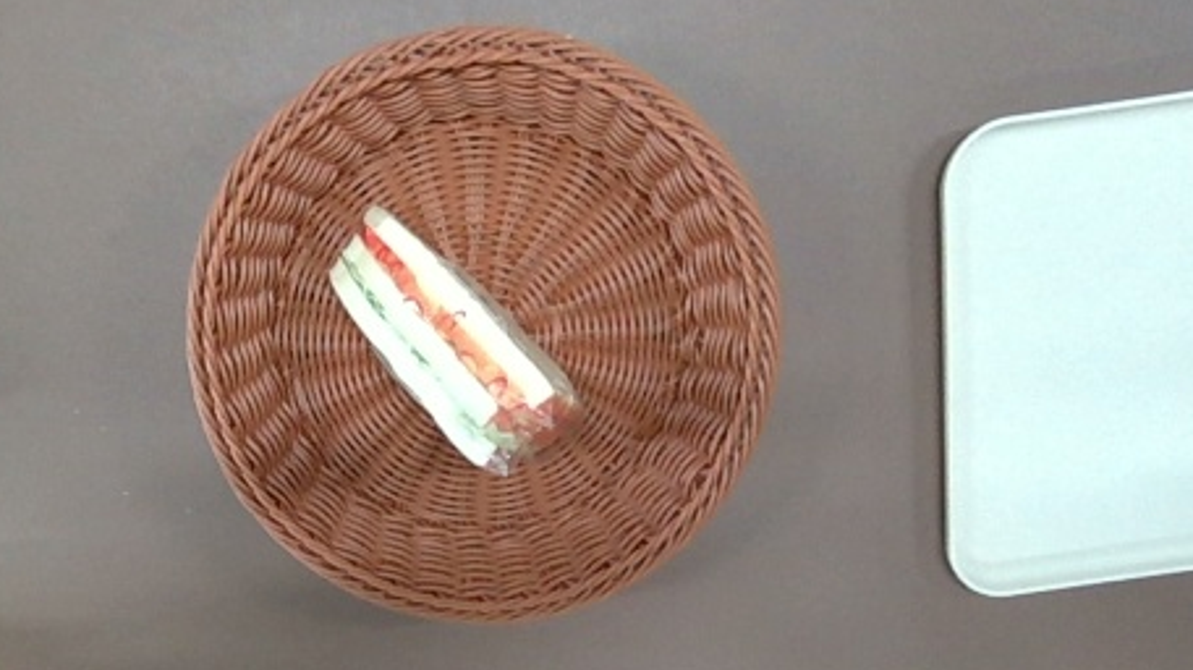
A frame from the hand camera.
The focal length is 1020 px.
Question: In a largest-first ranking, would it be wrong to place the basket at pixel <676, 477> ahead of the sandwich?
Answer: No.

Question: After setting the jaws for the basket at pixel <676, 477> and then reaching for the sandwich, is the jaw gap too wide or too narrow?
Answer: Too wide.

